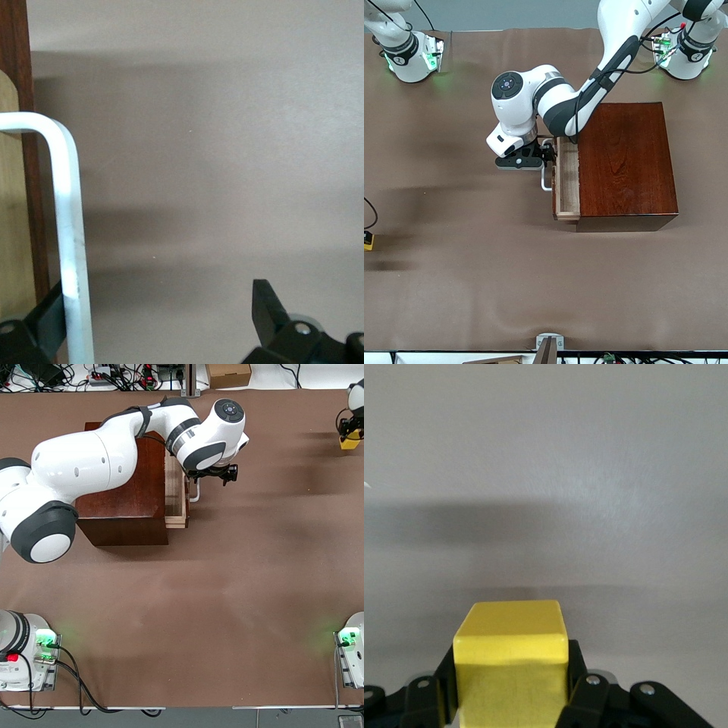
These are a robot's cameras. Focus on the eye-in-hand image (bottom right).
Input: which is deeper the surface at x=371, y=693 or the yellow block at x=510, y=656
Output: the yellow block at x=510, y=656
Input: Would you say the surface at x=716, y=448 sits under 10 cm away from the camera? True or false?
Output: false
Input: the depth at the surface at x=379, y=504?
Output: 19.8 cm
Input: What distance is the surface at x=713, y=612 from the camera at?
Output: 21.6 cm
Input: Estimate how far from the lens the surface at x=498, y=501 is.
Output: 20.1 cm
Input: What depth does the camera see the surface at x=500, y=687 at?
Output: 12.8 cm
